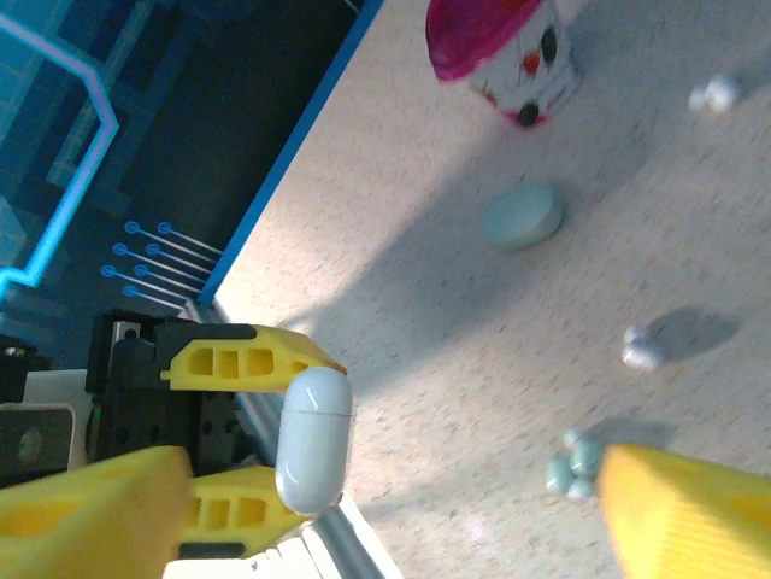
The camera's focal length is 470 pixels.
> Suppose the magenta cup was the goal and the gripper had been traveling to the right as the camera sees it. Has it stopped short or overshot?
stopped short
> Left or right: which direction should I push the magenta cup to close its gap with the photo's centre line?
left
